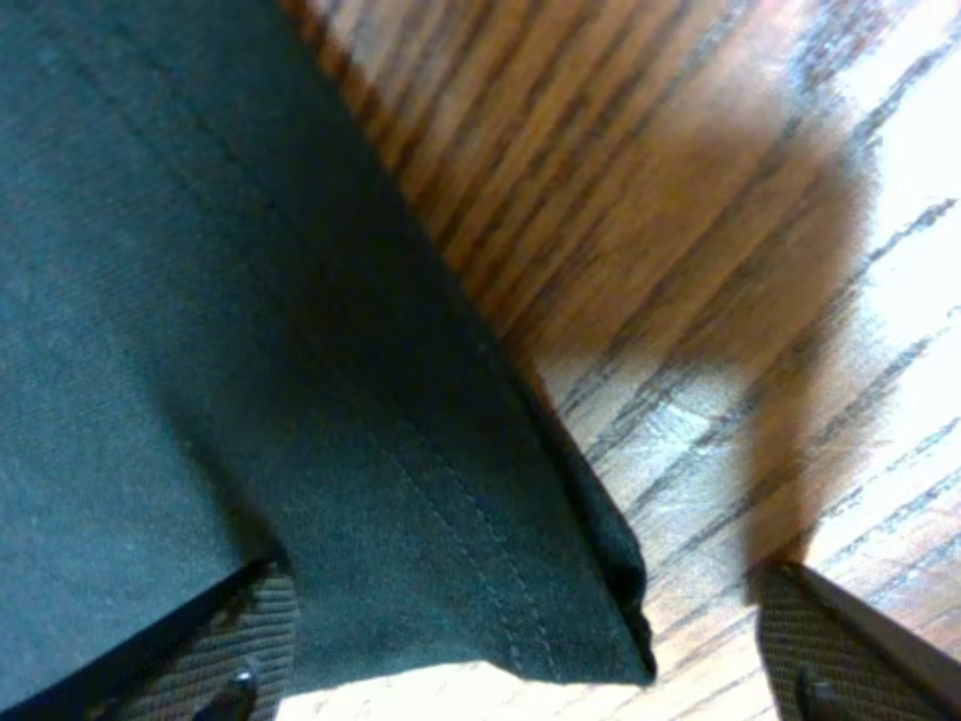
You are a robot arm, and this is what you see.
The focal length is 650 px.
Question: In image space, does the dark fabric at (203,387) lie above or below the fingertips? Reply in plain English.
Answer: The dark fabric at (203,387) appears above the fingertips in the 2D image.

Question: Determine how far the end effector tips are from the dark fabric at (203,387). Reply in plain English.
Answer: About 5.2 cm from the dark fabric.

